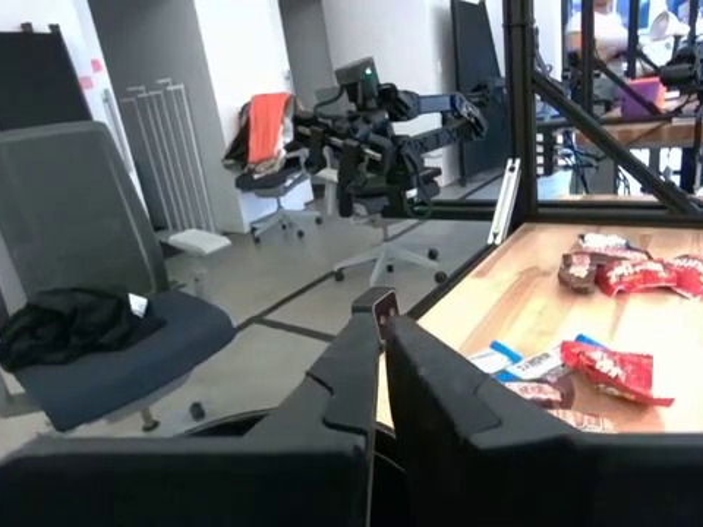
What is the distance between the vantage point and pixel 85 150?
1.329 metres

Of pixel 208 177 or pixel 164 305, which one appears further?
pixel 208 177

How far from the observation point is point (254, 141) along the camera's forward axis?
3834 millimetres

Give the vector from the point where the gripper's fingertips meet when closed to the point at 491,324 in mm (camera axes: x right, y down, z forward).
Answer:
(131, 43, 374)

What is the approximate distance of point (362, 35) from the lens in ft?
14.397

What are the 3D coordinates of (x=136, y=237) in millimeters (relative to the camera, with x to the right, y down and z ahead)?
(-635, -76, 1399)

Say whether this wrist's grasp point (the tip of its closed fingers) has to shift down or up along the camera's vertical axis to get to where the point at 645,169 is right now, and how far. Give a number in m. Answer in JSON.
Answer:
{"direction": "up", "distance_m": 0.152}

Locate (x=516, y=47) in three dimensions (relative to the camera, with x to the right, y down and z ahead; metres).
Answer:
(0.246, -0.323, 0.709)

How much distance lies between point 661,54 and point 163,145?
373.3 centimetres

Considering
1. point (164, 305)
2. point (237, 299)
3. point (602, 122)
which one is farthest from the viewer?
point (237, 299)

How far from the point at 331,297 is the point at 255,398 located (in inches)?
37.16

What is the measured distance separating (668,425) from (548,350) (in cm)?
10.0

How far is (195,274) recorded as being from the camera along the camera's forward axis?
4.974 feet

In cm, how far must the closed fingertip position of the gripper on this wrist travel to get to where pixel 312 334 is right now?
224.6

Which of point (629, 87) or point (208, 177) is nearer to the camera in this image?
point (629, 87)

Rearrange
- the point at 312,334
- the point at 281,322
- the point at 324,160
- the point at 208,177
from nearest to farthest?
the point at 324,160
the point at 312,334
the point at 281,322
the point at 208,177

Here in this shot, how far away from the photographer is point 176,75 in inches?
155.58

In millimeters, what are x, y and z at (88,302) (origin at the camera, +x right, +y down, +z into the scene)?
(-669, 99, 1200)

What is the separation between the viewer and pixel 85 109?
3166 mm

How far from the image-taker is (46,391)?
1.030 metres

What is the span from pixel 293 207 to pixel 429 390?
4.391m

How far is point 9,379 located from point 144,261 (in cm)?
44.7

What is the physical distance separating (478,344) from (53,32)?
11.896ft

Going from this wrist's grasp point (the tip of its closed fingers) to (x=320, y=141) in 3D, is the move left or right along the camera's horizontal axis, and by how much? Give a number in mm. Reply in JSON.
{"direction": "left", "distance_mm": 68}

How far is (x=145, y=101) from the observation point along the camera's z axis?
13.583 feet

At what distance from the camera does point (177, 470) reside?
3.4 centimetres

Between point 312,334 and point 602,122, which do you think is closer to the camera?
point 602,122
